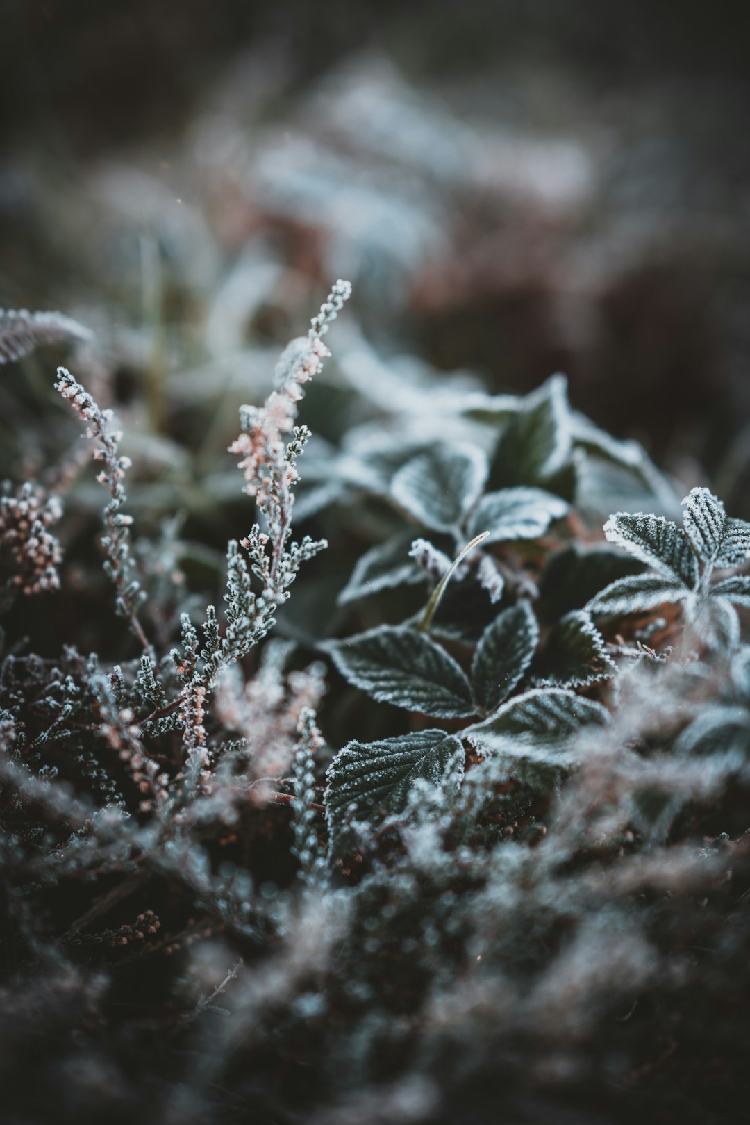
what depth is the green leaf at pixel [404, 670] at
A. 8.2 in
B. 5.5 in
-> A
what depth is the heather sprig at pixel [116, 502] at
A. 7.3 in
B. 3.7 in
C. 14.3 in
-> A
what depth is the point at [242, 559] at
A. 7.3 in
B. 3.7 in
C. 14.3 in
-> A
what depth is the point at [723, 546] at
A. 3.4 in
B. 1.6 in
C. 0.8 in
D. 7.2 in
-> D
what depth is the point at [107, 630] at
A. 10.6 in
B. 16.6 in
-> A
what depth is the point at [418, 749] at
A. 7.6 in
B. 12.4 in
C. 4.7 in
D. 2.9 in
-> A
